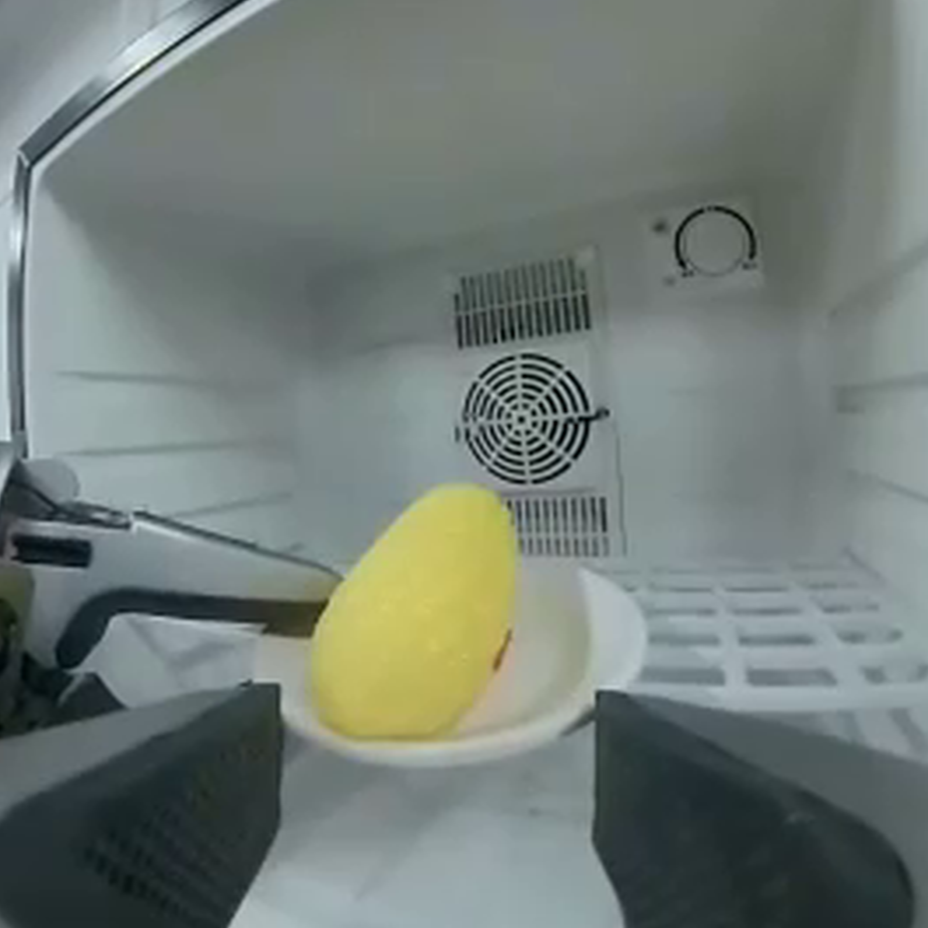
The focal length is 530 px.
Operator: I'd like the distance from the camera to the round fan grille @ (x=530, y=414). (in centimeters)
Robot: Somewhere near 31.7 cm.
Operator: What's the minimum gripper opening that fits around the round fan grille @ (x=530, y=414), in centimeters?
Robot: 8.2 cm wide.
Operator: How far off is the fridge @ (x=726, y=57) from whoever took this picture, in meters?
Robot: The camera is 0.169 m from the fridge @ (x=726, y=57).
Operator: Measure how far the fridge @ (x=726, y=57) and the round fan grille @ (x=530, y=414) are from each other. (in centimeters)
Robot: Approximately 21.1 cm.
